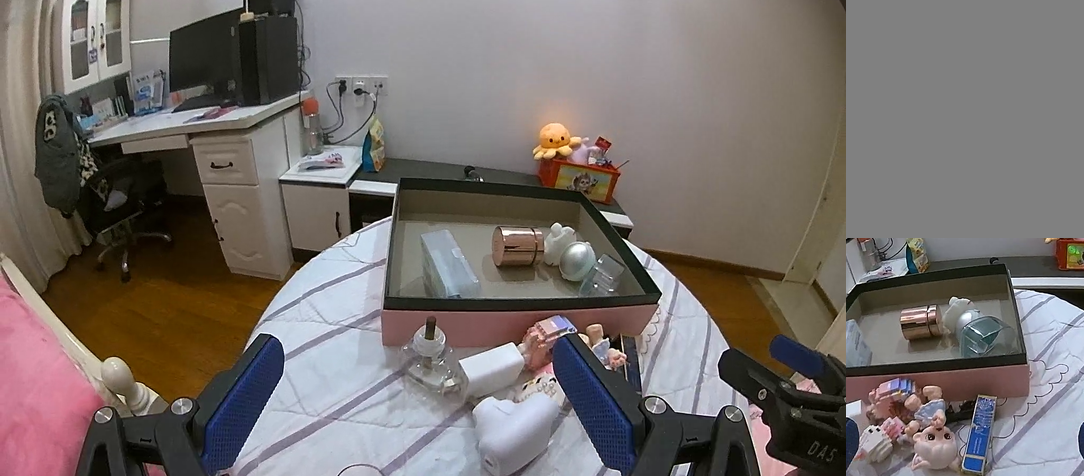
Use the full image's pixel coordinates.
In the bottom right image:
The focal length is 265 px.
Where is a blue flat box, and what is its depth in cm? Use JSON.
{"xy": [980, 436], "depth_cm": 23.1}
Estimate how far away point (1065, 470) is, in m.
0.20
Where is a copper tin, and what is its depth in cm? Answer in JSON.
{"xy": [920, 321], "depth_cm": 35.2}
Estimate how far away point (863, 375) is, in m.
0.27
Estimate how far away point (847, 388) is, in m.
0.28
